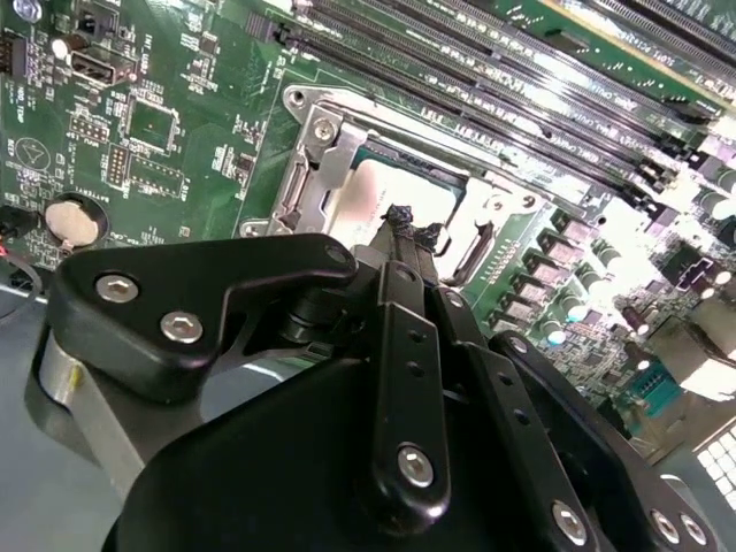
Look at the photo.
Q1. is the spot at (x=332, y=416) more distant from the lens than the cpu near (x=374, y=190)
A1. no

Q2. Please tell me the depth of the cover near (x=331, y=147) as seen from the camera. No need to be exact.
A2. It's about 16 centimetres away.

Q3. I'd like the distance from the camera to the spot at (x=252, y=252). No need to be exact.
A3. Approximately 10 centimetres.

Q4. camera distance: the spot at (x=511, y=47) less than the spot at (x=360, y=493)?
A4. no

Q5. Checking: how far is the spot at (x=614, y=178) from the cpu near (x=374, y=190)? No need to be exact.
A5. About 9 centimetres.

Q6. How far is the spot at (x=384, y=114) from me, looking through this camera? No need to be exact.
A6. About 16 centimetres from the camera.

